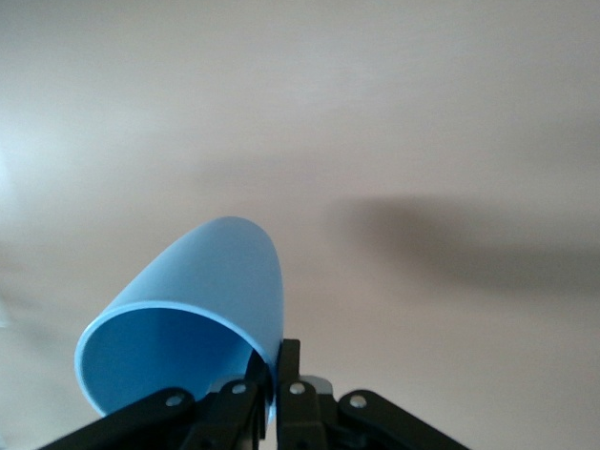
The difference in camera distance, the spot at pixel x=291, y=210 minus the spot at pixel x=237, y=370, is 17.8 centimetres.
Seen from the camera, the spot at pixel x=30, y=40 lies at a depth of 48.3 centimetres.
The spot at pixel x=434, y=420 and the spot at pixel x=287, y=328 differ in depth, and the closer of them is the spot at pixel x=434, y=420.
From the viewpoint of this photo, the spot at pixel x=281, y=204 is 36.0 centimetres away.
From the viewpoint of this photo, the spot at pixel x=335, y=207 is 33.2 centimetres away.
The distance from the spot at pixel x=291, y=210 to the spot at pixel x=281, y=204 is 1.1 centimetres.
The distance from the spot at pixel x=335, y=207 to the spot at pixel x=434, y=420 is 22.8 centimetres.
